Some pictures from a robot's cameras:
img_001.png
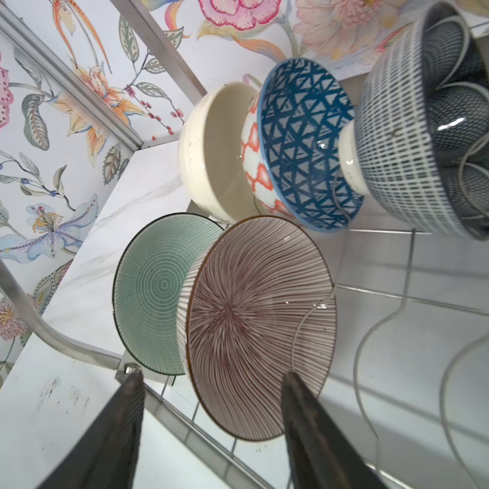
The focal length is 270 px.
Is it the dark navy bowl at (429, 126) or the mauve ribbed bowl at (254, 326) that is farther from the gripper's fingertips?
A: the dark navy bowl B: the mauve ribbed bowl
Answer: A: the dark navy bowl
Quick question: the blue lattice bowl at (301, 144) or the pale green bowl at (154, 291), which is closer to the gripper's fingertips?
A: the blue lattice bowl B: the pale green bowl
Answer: B: the pale green bowl
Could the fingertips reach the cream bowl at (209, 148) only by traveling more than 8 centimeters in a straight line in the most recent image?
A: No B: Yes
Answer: B: Yes
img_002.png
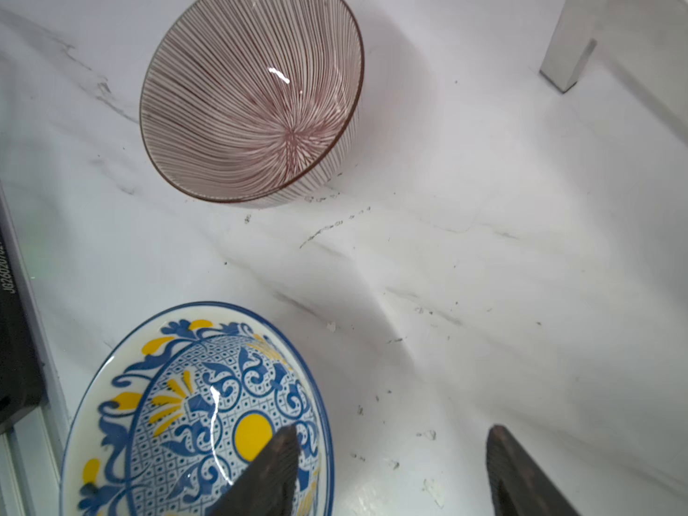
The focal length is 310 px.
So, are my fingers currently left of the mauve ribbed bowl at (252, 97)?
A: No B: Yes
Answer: A: No
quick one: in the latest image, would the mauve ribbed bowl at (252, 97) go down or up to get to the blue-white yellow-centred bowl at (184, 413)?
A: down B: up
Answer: A: down
